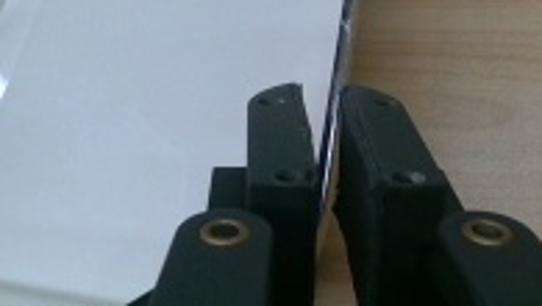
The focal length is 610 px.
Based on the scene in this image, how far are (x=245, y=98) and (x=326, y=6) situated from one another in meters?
0.032

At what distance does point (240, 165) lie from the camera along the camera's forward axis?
15.0 cm

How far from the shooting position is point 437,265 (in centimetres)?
7.2

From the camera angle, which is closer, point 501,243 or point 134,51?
point 501,243

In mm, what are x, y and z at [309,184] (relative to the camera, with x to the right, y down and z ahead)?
(5, 4, 76)

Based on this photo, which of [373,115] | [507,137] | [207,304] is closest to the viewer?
[207,304]

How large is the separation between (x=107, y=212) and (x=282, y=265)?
0.098 metres

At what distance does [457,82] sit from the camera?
0.152 metres

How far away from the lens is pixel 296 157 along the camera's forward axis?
0.271ft

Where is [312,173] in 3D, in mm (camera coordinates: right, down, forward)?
(5, 3, 79)

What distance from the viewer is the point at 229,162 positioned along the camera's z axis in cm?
15.3

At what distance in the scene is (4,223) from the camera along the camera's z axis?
179mm

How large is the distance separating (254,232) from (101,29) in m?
0.138

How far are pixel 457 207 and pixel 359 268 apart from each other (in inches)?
0.60

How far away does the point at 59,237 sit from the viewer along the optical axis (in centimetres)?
17.0

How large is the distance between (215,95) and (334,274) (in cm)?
5.7

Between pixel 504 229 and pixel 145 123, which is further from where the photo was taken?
pixel 145 123

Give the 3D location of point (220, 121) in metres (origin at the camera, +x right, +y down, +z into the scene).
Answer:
(-0.013, -0.009, 0.160)

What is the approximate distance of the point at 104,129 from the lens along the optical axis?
0.175 metres

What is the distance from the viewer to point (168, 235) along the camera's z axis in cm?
15.3

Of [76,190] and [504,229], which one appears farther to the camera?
[76,190]

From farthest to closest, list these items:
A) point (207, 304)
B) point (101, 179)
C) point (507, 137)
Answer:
point (101, 179) > point (507, 137) > point (207, 304)

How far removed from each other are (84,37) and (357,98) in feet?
0.405
